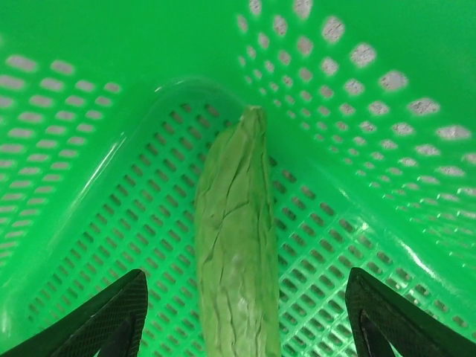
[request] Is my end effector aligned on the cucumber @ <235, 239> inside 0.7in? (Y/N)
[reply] Y
